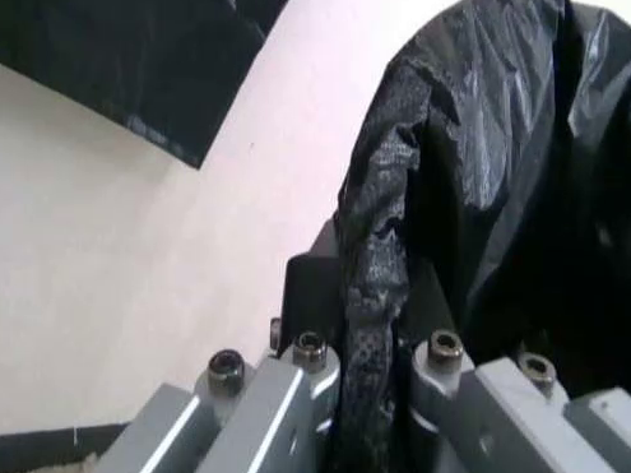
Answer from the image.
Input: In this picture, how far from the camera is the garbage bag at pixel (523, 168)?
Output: 14.1 cm
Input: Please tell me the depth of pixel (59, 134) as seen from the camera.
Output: 34.3 cm
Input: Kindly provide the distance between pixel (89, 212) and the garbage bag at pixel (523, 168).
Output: 39.4 cm
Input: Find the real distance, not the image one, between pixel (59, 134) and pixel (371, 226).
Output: 33.8 cm
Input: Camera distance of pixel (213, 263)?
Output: 56.8 cm
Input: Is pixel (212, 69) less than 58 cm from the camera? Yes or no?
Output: yes
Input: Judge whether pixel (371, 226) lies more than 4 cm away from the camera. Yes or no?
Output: yes
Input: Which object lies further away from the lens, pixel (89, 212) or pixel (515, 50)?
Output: pixel (89, 212)
